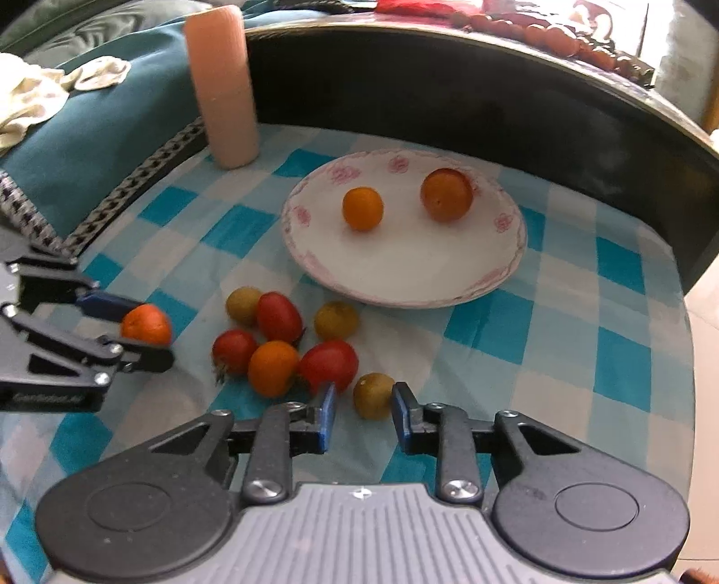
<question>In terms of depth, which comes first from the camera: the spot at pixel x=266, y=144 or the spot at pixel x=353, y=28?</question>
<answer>spot at pixel x=353, y=28</answer>
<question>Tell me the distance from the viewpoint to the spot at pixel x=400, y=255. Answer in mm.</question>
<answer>244</answer>
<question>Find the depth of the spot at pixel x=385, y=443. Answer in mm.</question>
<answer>173</answer>
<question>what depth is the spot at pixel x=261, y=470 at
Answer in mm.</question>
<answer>63</answer>
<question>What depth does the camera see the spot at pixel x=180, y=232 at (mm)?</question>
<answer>278</answer>
